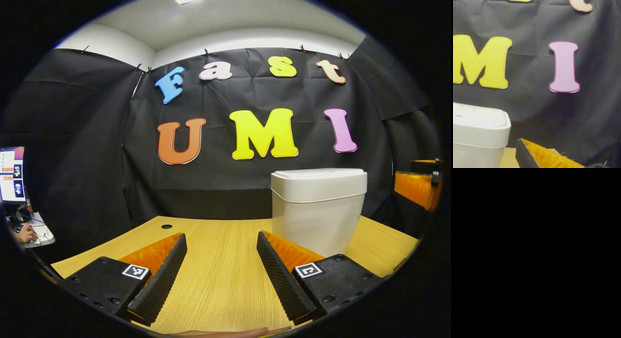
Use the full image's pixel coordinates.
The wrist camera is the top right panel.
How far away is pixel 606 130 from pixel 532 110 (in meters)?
0.500

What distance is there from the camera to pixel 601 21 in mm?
830

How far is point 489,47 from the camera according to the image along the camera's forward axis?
0.744m

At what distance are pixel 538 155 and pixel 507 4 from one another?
91.2 centimetres

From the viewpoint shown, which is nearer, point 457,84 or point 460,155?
point 460,155

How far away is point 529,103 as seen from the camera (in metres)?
0.755

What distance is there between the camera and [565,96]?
78.3 cm

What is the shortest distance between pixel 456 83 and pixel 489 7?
0.544 metres

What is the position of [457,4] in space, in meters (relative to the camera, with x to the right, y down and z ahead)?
(-0.451, -0.571, 0.731)

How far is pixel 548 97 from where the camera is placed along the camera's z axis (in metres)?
0.767

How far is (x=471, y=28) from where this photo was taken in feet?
2.397

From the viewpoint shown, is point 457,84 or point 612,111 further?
point 612,111

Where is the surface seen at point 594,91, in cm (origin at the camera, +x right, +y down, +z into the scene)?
(33.0, 5.1, 81.4)

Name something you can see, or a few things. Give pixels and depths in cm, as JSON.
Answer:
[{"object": "bin", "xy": [461, 151], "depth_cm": 23.0}]

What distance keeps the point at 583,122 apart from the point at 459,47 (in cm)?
82.5

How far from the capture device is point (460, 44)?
2.350 ft

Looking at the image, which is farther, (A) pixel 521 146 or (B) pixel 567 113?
(B) pixel 567 113

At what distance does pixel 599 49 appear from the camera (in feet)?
2.694
